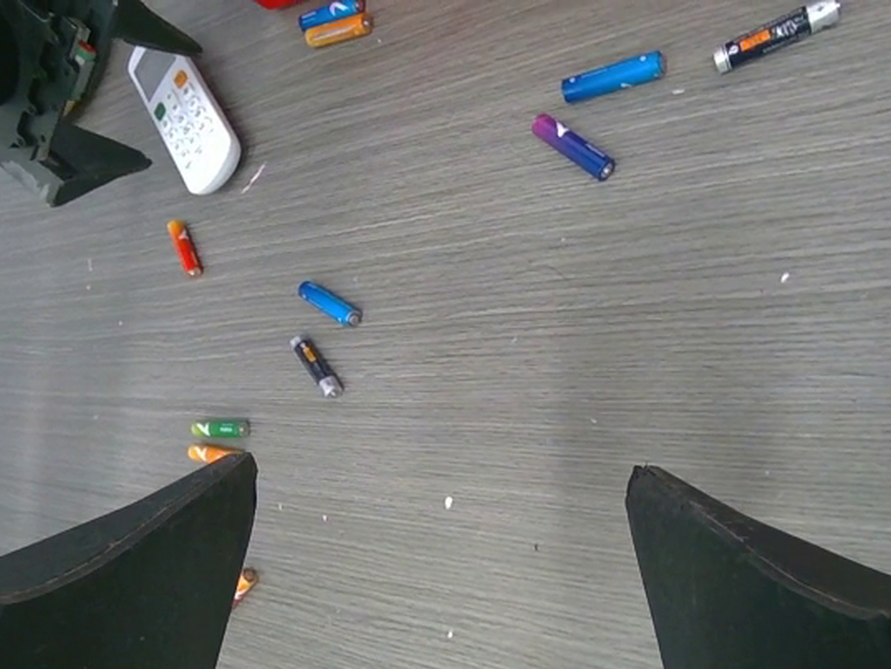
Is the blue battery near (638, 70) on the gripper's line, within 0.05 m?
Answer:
No.
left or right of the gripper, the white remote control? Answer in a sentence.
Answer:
I'd say left.
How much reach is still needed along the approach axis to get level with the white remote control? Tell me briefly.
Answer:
0.288 m in the pointing direction.
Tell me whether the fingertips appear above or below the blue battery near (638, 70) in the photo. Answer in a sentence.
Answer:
The fingertips appear below the blue battery near (638, 70) in the photo.
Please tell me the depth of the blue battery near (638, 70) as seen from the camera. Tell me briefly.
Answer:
About 0.264 m from the camera.
